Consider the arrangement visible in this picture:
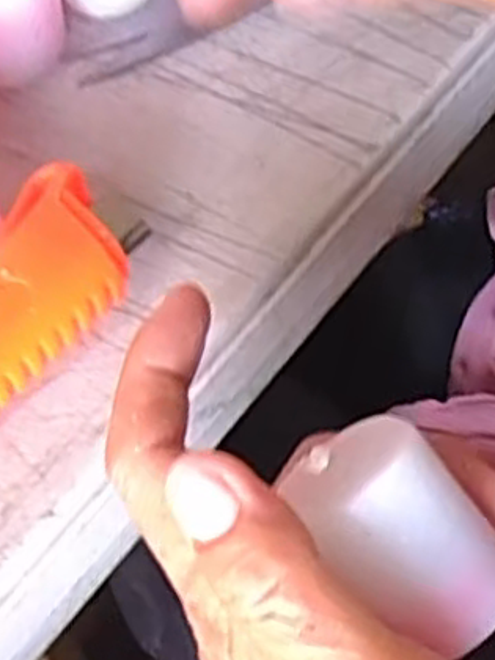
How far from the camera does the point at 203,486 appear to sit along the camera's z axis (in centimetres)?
17.7

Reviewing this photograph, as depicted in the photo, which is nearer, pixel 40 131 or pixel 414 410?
pixel 40 131

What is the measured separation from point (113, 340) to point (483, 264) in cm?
25.6

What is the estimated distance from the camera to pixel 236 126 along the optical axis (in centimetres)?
30.4

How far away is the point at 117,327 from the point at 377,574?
4.32 inches

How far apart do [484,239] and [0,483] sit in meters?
0.306

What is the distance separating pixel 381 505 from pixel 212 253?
11.1 centimetres

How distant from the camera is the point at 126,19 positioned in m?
0.323

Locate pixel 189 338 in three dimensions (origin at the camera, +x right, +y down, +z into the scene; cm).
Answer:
(-1.2, 0.2, 21.9)

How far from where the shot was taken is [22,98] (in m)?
0.311

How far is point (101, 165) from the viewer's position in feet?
0.966

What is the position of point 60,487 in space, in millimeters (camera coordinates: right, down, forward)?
(-46, 39, 246)

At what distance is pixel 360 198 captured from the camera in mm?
301

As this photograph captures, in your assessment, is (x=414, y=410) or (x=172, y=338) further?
(x=414, y=410)

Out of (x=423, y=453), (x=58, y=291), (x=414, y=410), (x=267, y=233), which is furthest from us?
(x=414, y=410)

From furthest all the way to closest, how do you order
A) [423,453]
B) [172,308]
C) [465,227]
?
1. [465,227]
2. [172,308]
3. [423,453]

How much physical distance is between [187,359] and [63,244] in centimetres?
5.4

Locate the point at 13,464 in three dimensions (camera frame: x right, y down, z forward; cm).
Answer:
(-5.8, 3.3, 24.9)

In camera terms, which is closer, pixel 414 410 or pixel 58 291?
pixel 58 291

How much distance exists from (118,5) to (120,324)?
109 mm

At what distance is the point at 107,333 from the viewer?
0.878 feet

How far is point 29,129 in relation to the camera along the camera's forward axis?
30.3cm

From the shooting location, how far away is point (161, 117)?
30.5 centimetres
